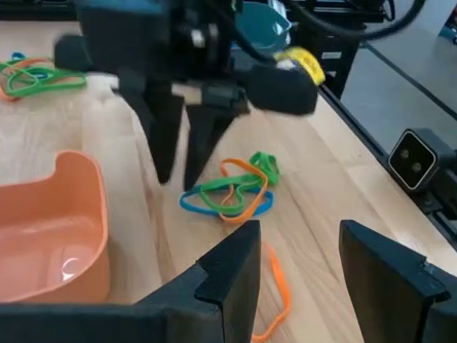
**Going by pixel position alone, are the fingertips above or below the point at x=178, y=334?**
Above

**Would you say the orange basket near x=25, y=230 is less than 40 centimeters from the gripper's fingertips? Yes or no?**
Yes

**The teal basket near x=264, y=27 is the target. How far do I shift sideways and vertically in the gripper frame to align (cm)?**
Left 2.1 centimeters, then up 10.4 centimeters

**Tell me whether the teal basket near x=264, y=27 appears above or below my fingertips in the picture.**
Above

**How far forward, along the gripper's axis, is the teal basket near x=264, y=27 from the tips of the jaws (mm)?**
Approximately 437 millimeters

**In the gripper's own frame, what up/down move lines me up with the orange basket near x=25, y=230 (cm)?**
Down 5.4 centimeters

